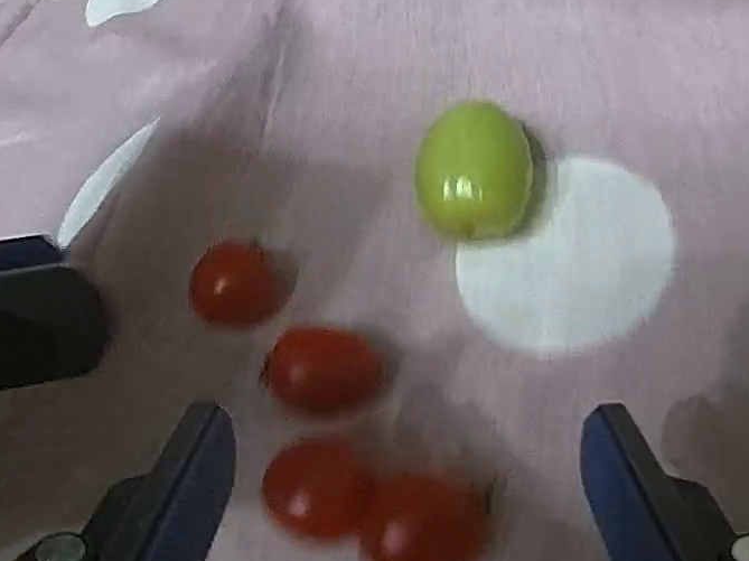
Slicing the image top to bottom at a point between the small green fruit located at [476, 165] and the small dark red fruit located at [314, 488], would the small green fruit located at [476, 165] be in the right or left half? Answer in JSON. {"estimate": "right"}
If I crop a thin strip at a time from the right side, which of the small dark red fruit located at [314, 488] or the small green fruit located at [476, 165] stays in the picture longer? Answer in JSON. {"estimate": "the small dark red fruit"}
